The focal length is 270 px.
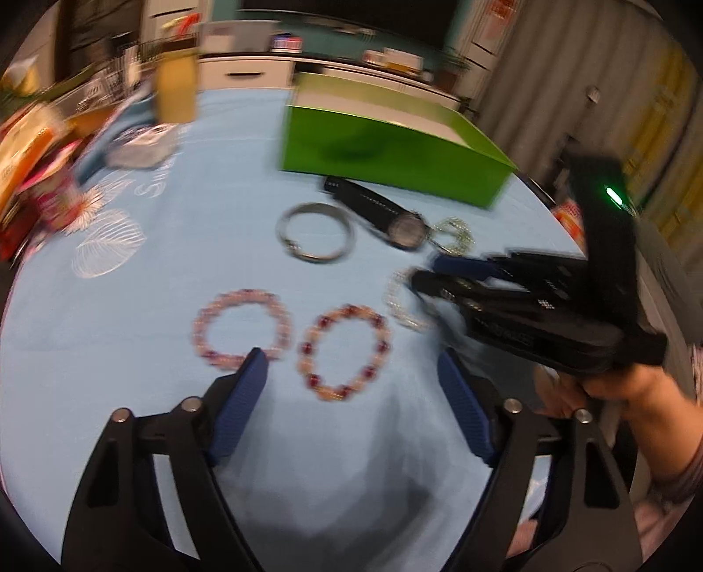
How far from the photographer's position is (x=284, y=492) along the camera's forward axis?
0.324 feet

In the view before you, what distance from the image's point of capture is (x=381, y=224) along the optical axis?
22.1 centimetres

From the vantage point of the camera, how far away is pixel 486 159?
0.860ft

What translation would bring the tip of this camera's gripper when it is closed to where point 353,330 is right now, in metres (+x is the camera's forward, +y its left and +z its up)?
(0.037, -0.002, 0.002)

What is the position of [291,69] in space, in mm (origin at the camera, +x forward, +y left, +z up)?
(1332, 391, 1353)

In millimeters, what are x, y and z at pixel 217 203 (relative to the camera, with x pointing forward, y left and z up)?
(207, 116, 65)

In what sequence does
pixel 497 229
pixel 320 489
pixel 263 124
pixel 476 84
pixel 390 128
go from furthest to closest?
pixel 476 84
pixel 263 124
pixel 497 229
pixel 390 128
pixel 320 489

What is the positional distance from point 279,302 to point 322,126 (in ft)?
0.56

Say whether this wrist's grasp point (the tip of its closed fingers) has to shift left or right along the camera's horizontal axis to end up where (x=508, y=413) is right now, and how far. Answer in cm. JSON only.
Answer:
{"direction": "right", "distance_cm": 4.9}

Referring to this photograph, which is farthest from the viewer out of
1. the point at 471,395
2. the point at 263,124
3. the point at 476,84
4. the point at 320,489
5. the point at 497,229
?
the point at 476,84

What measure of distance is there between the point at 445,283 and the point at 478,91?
2957 millimetres

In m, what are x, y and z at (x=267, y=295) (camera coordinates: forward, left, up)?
(0.166, 0.053, -0.010)

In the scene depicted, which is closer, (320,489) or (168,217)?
(320,489)

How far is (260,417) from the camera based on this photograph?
4.75 inches

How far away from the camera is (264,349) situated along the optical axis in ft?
0.47

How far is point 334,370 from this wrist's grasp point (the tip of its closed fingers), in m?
0.03

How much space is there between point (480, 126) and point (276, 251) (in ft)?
9.87

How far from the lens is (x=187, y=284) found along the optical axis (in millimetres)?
155

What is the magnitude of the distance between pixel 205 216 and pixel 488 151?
1.189 ft

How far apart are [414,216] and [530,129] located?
2566mm

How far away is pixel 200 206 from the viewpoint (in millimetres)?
201

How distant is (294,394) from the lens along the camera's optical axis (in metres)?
0.13

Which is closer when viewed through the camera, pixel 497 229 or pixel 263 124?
pixel 497 229

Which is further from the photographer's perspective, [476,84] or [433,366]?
[476,84]

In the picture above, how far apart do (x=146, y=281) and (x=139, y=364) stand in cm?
6.0

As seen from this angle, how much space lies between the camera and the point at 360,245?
21.6 centimetres

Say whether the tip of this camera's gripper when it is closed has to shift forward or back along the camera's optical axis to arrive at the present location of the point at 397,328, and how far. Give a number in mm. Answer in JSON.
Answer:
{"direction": "forward", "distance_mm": 46}
